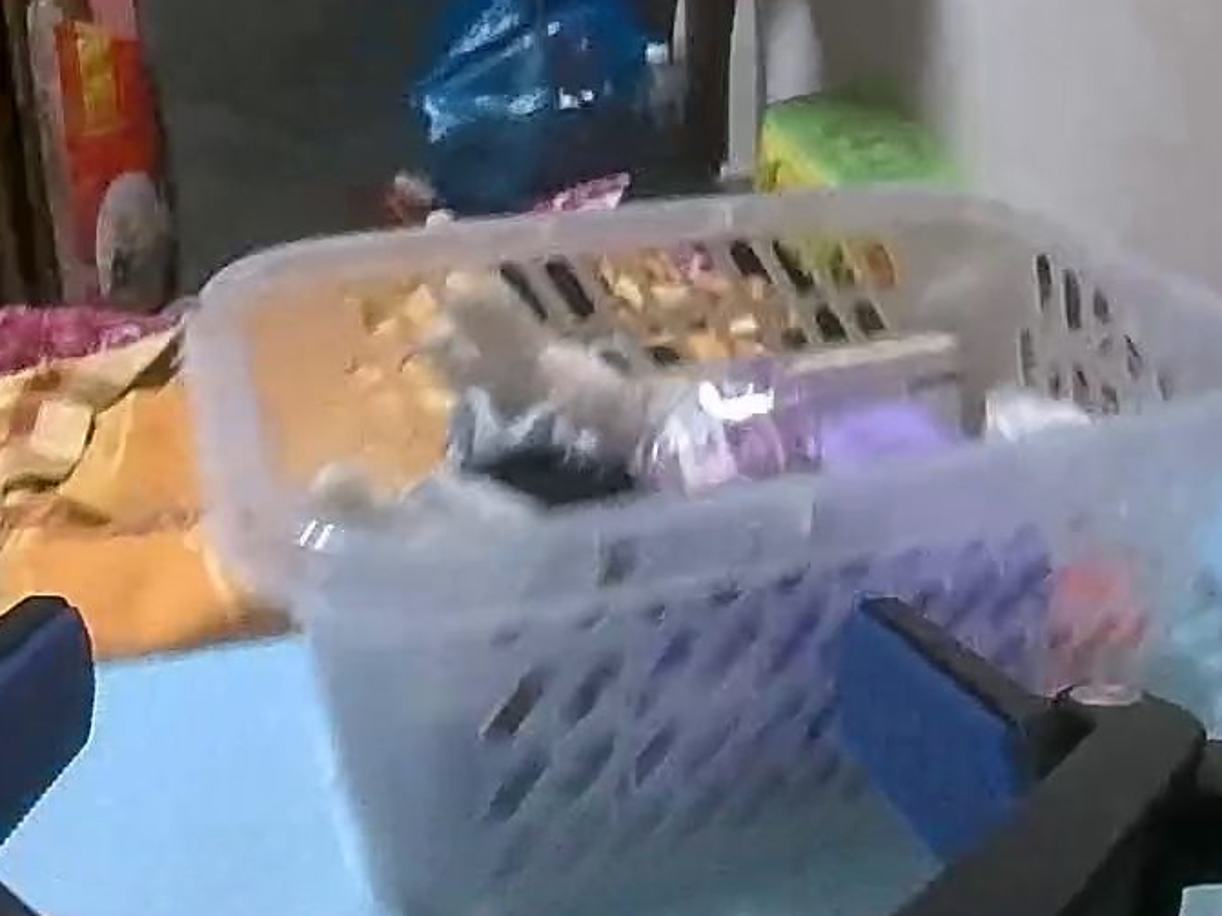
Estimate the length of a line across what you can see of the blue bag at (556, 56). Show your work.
True size ≈ 30.9 cm
Opposite edges: (411, 97), (646, 31)
Size in pixels = √((646 - 411)² + (97 - 31)²) = 244 px
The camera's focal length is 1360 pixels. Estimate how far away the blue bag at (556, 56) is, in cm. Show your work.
Distance = focal length · true size / size in pixels = 1360 · 30.9 / 244 = 172.2 cm
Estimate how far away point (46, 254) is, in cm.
257.7
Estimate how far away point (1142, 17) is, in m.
1.034
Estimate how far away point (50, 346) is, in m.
1.282
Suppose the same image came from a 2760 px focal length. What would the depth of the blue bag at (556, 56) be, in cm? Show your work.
Distance = focal length · true size / size in pixels = 2760 · 30.9 / 244 = 349.5 cm
